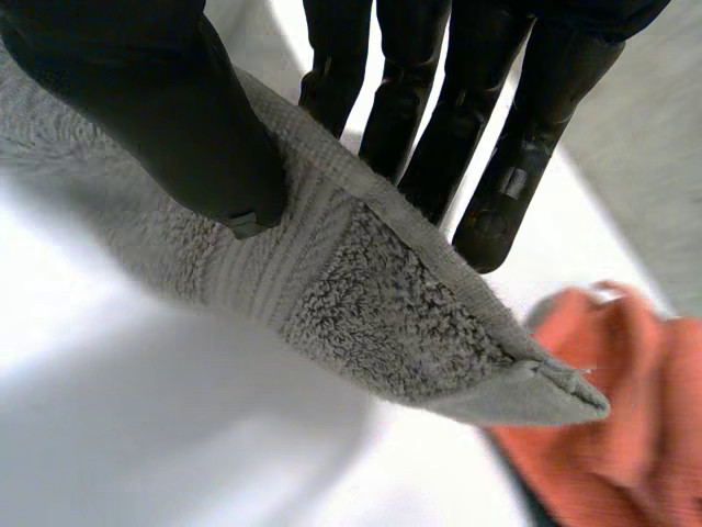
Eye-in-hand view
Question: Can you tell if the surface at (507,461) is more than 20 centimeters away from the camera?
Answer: yes

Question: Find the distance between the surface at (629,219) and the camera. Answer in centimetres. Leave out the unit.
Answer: 61.3

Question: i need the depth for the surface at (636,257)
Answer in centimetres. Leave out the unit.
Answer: 62.0

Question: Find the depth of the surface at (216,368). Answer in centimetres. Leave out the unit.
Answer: 22.2

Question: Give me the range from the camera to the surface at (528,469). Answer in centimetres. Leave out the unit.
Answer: 27.4

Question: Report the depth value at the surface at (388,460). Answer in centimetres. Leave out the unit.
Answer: 25.4

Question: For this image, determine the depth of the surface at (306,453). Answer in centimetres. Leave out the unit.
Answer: 22.9

